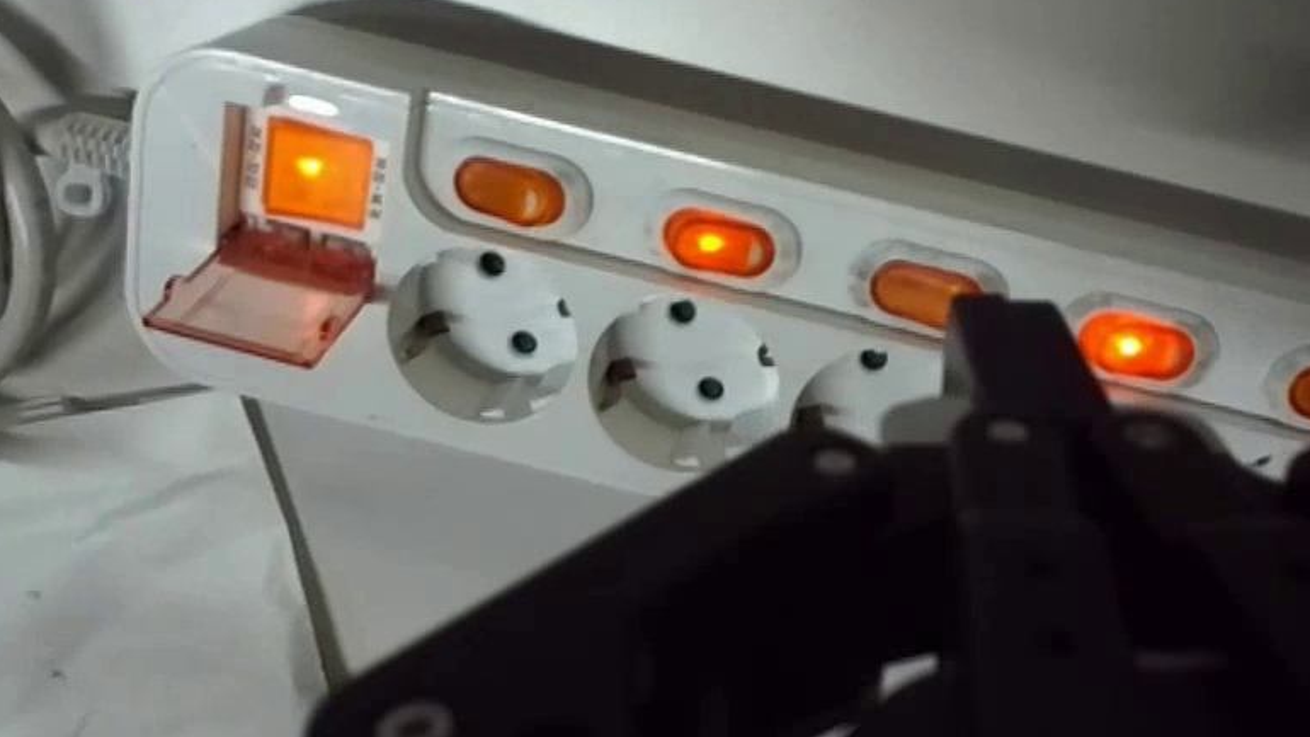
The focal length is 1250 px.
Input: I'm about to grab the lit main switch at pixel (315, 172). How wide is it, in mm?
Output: roughly 22 mm
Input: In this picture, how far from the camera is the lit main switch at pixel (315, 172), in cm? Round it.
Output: Roughly 25 cm.
